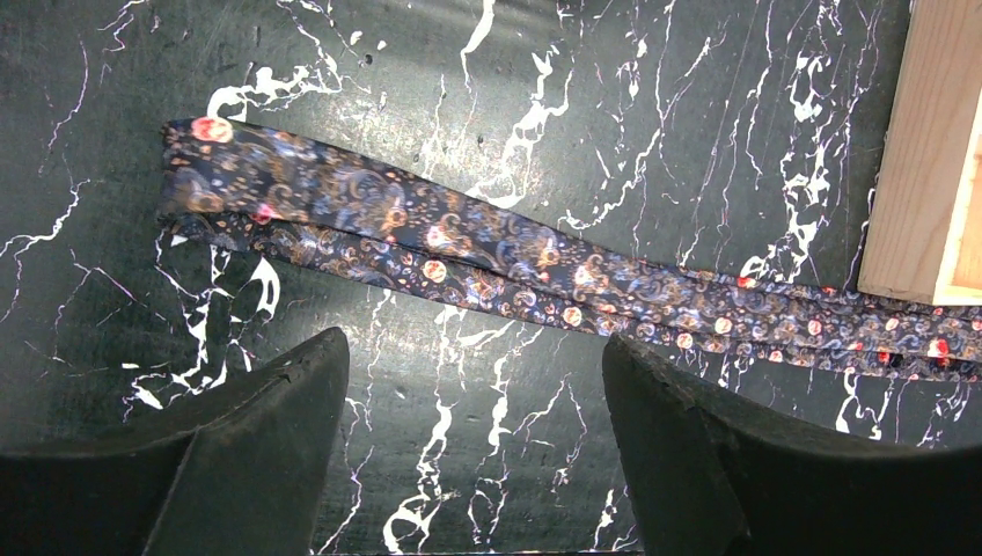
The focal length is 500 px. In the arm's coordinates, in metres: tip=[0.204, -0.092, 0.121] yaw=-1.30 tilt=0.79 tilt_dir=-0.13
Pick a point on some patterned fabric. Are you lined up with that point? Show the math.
Patterned fabric: at (445, 260)
Spot straight below the gripper: (399, 285)
Offset right in the image: about 0.024 m
Offset up in the image: about 0.011 m
Image right, in the arm's axes = (cos(yaw), sin(yaw)) = (cos(-1.30), sin(-1.30)) = (0.267, -0.964)
Image up, in the arm's axes = (-sin(yaw), cos(yaw)) = (0.964, 0.267)
Move = offset right * image right + offset up * image up = 0.024 * (0.267, -0.964) + 0.011 * (0.964, 0.267) = (0.017, -0.020) m
Target = tip + move = (0.204, -0.092) + (0.017, -0.020) = (0.221, -0.112) m
Length of the move = sqrt(0.017^2 + (-0.020)^2) = 0.026 m
Lined up (within 0.02 m)? 0.026 >= 0.02, so no
